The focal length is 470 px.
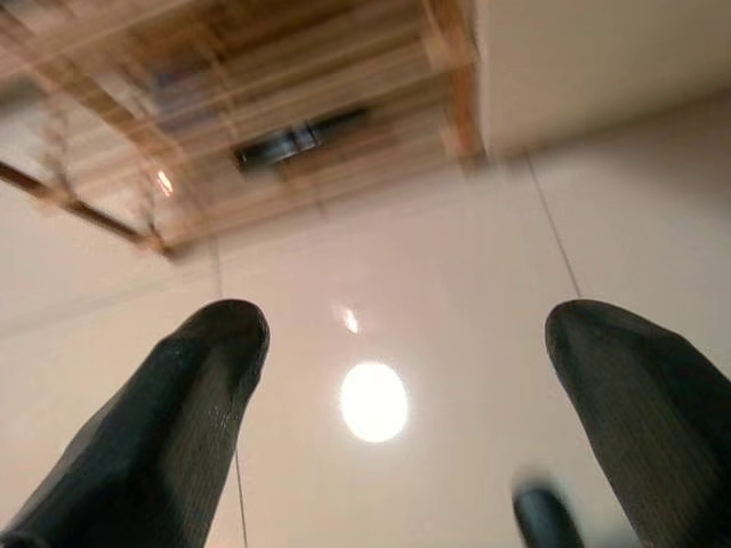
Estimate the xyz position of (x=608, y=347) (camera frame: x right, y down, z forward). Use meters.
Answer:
(0.041, 0.013, 0.079)

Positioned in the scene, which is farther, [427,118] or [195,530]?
[427,118]

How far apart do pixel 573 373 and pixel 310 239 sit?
78.7cm

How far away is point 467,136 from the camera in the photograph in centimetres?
79.3

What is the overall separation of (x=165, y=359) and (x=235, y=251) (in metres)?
0.850

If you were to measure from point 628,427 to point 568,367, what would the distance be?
2.1 cm

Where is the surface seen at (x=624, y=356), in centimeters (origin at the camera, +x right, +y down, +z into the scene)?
(4.1, 1.3, 7.5)

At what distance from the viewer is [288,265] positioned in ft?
2.813

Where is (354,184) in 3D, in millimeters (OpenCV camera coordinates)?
(-27, -166, 865)

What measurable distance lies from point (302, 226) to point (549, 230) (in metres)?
0.439

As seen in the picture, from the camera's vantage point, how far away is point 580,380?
90mm

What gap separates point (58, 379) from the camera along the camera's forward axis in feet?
3.021

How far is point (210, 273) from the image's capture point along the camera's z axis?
0.890m

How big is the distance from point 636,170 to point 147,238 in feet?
3.058

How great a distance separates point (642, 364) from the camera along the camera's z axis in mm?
71

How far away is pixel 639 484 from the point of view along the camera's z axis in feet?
0.238

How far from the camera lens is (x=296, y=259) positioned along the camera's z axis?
2.810ft

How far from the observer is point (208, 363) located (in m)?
0.073

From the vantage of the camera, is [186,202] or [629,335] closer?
[629,335]

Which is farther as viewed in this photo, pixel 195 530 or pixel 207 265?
pixel 207 265
